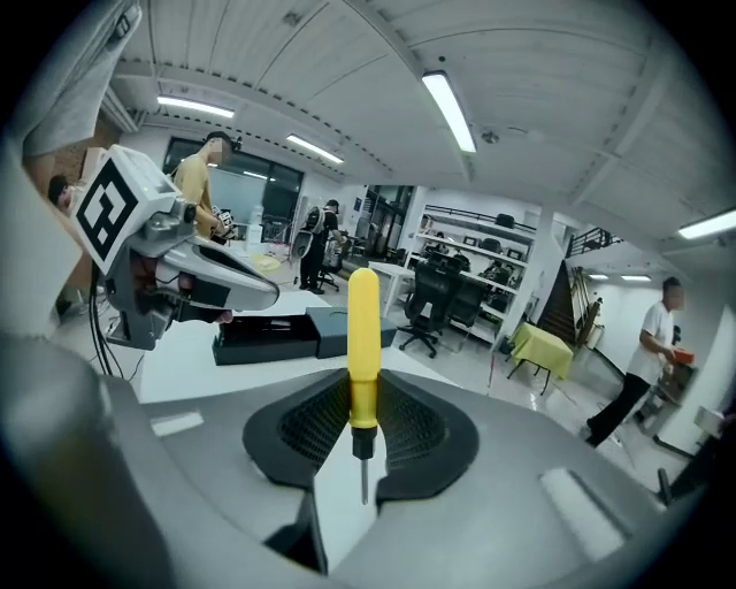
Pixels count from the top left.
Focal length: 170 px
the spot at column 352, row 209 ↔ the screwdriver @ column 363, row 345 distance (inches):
236.8
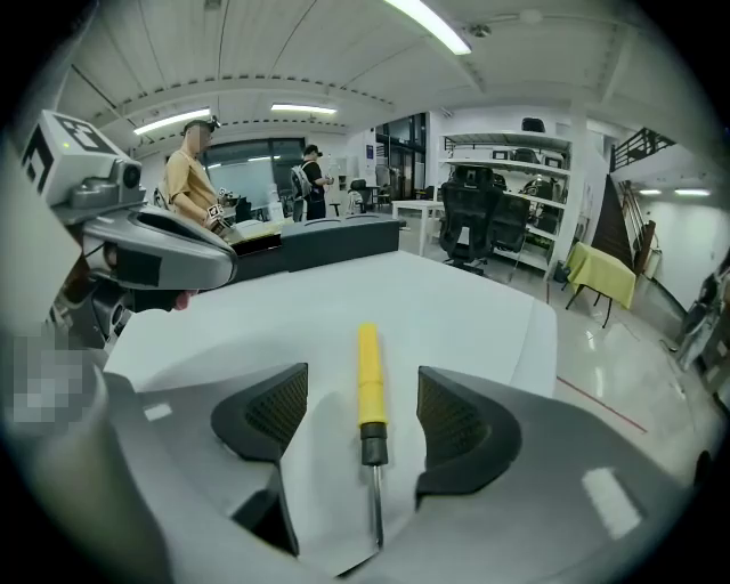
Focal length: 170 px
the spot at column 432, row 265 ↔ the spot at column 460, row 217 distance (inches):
54.6
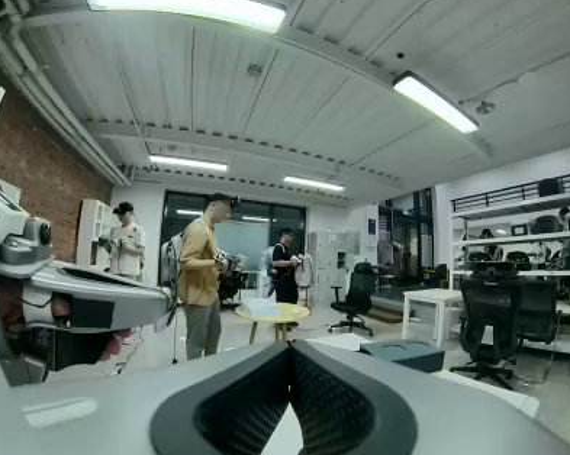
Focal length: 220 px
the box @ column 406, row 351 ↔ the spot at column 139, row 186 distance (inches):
213.6
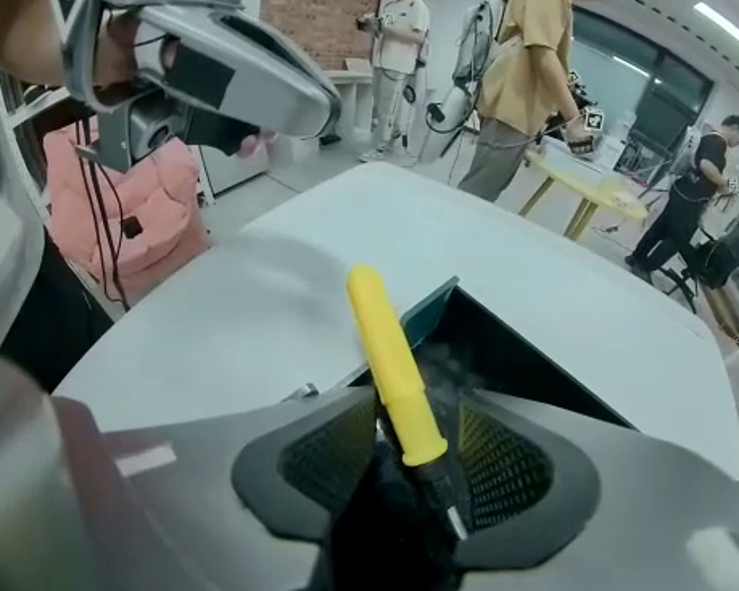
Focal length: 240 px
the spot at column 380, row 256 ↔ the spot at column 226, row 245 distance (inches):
5.8
